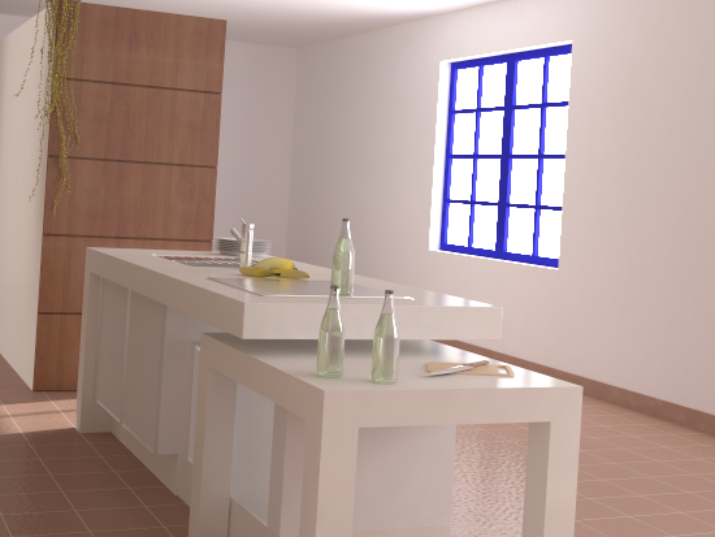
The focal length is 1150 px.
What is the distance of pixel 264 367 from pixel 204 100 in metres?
3.29

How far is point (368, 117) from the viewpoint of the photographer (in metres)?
9.79

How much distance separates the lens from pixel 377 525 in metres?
3.38

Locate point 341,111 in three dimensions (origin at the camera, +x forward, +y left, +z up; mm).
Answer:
(10324, 147, 1419)

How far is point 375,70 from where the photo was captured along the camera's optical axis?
970cm

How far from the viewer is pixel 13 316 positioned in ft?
21.8

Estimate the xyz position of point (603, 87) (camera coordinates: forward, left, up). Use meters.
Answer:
(6.79, -1.46, 1.07)

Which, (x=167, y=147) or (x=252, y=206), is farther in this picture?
(x=252, y=206)

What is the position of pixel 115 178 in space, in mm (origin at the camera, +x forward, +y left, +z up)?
(5991, 1263, 469)

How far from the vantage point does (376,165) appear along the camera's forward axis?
9.62 metres

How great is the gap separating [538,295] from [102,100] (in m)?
3.06

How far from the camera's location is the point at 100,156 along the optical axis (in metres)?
5.95

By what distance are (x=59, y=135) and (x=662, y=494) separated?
3.38 meters

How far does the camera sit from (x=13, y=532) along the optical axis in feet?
11.9

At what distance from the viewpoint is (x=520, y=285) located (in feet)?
24.9

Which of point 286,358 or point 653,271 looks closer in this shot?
point 286,358

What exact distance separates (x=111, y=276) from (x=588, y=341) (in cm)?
329

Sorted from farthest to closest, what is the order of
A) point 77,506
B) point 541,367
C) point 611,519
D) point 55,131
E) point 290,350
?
point 541,367 > point 55,131 > point 611,519 > point 77,506 > point 290,350

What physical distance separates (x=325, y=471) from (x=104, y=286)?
2.43 m

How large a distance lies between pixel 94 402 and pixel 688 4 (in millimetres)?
3699

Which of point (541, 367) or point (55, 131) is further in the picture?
point (541, 367)

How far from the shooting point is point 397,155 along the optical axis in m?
9.28

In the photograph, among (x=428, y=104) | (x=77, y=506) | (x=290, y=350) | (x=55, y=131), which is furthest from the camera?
(x=428, y=104)
